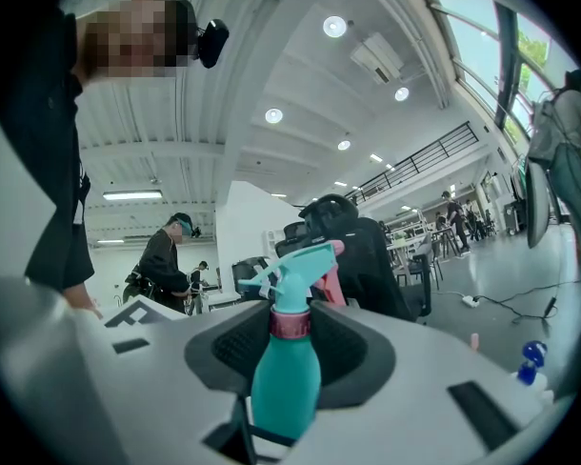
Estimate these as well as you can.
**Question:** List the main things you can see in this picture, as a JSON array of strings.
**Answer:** ["teal spray bottle", "pink spray head", "black gripper fingers", "black office chair", "people in dark clothes", "ceiling lights", "railing", "windows", "cable on the floor"]

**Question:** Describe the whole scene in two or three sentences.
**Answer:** A wide-angle view shows a teal spray bottle with a pink collar close to the camera, between dark gripper fingers, with a pink spray head and a black office chair behind it. A person in dark clothes stands close by on the left, and more people are working further back. The setting is a large, bright indoor space with a white ceiling, round and strip lights, a railed upper level and tall windows on the right.

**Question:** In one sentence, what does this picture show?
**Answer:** It shows a gripper's close-up view of a teal spray bottle in a large, bright workspace with people in the background.

**Question:** From this vantage point, how far off is the pink collar near (290,324)?
**Answer:** 0.3 ft

